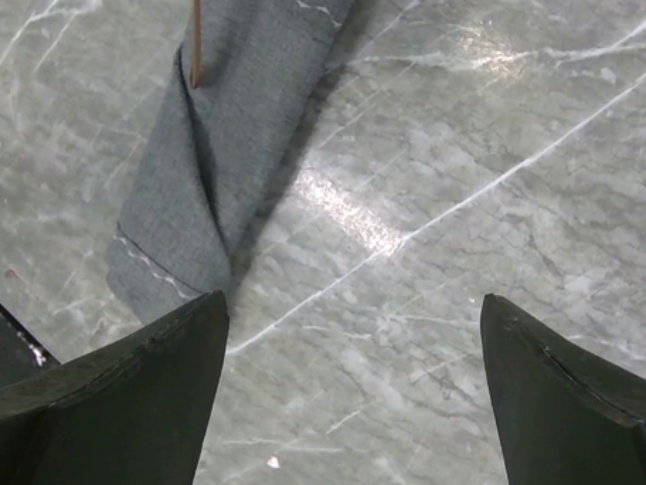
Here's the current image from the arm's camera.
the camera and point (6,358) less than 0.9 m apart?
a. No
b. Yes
b
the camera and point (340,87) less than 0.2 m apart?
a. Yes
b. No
b
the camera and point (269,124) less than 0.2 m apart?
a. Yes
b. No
b
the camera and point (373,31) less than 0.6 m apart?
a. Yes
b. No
a
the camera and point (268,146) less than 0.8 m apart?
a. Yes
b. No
a
